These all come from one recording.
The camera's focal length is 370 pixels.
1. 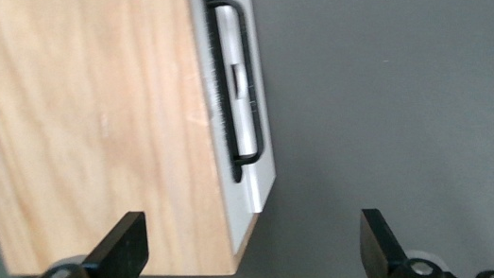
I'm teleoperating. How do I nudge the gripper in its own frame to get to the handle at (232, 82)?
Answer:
left: 3.8 cm / up: 5.6 cm / forward: 23.2 cm
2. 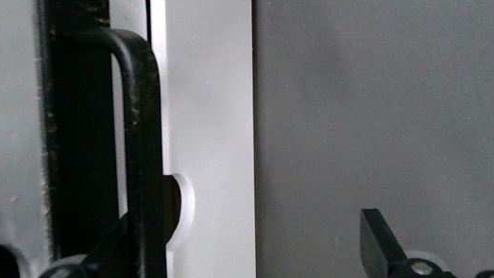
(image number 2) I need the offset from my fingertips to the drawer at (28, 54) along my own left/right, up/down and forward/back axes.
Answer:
left: 7.3 cm / up: 8.0 cm / back: 3.7 cm
